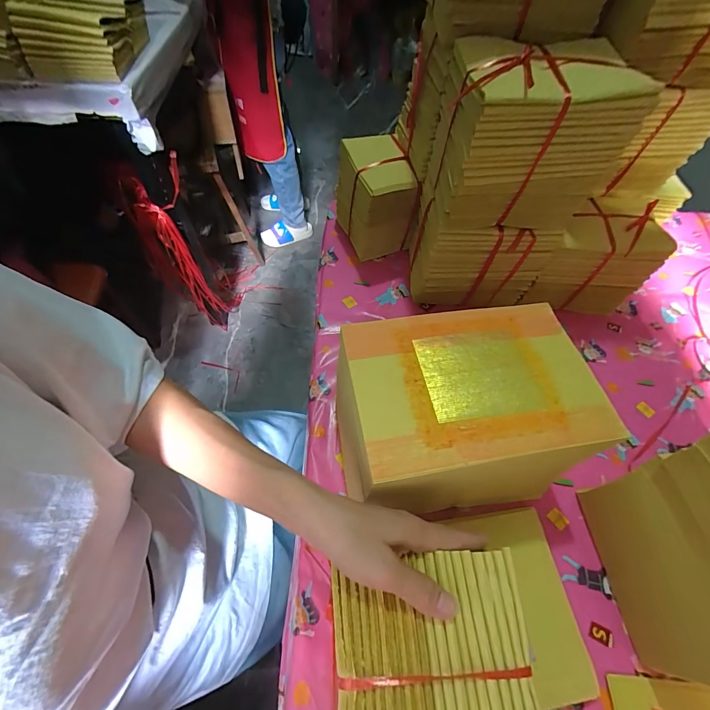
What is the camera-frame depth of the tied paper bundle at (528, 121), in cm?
39.9
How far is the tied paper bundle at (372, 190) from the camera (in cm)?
58.3
